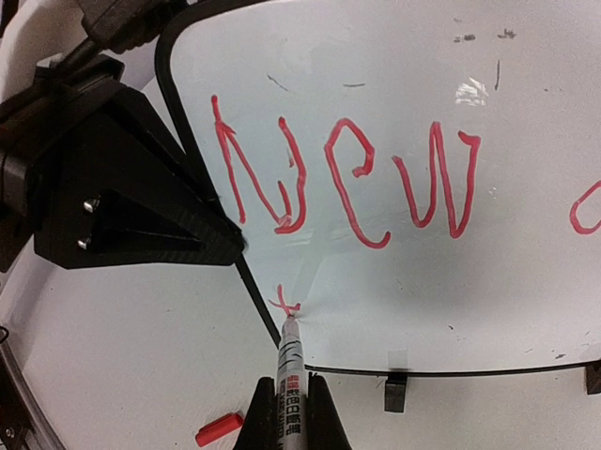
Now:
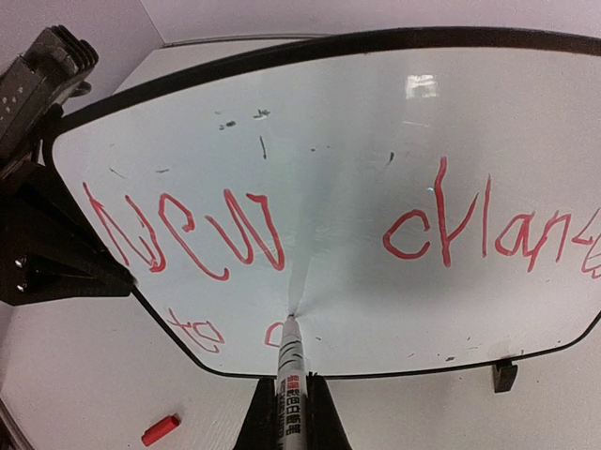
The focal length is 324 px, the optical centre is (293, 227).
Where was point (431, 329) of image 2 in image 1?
[564, 319]
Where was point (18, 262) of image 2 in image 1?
[88, 205]
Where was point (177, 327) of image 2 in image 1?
[279, 309]
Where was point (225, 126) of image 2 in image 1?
[462, 39]
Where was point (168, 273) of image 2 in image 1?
[301, 235]
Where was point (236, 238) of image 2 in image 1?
[420, 191]
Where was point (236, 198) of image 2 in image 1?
[443, 136]
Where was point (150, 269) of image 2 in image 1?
[276, 229]
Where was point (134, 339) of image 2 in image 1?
[193, 322]
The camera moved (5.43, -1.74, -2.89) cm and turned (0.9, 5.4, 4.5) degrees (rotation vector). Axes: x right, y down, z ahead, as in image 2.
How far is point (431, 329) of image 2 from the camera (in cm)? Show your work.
Same point in image 1: (564, 319)
Lens distortion: too large to triangulate
Depth ≈ 16.1 cm
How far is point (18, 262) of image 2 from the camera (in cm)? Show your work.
Same point in image 1: (88, 205)
Lens distortion: too large to triangulate
Depth ≈ 11.9 cm
